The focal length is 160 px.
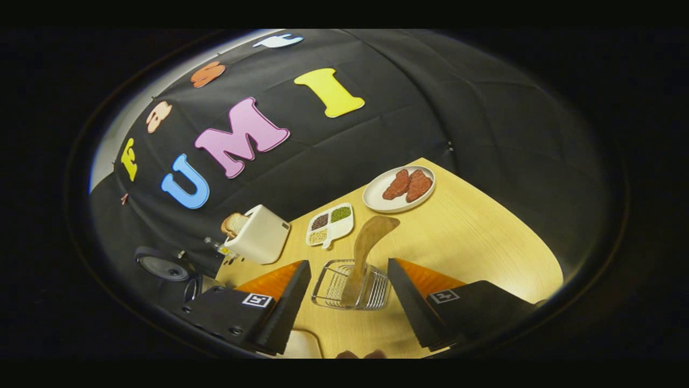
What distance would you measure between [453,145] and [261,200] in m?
0.929

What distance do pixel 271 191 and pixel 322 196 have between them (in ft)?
0.743

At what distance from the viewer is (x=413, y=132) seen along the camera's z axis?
542 mm

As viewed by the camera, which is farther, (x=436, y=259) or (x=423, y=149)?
(x=423, y=149)

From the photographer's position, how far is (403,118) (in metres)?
0.503

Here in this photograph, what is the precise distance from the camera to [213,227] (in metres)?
0.726

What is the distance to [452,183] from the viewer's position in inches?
12.28

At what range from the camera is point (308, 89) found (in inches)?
15.53

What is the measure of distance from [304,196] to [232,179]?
0.352 metres

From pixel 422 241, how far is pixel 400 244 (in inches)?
1.67

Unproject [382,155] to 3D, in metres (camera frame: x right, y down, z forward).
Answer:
(0.149, -0.228, 0.598)

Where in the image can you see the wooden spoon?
(364, 249)

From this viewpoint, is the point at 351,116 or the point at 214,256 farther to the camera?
the point at 214,256

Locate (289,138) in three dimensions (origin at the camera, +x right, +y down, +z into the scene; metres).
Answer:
(-0.199, -0.281, 0.514)

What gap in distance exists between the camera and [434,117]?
1.636 feet

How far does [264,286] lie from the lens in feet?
0.301

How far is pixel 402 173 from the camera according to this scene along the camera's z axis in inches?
16.71

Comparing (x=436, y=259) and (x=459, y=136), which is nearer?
(x=436, y=259)

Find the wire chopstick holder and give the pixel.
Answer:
(351, 285)
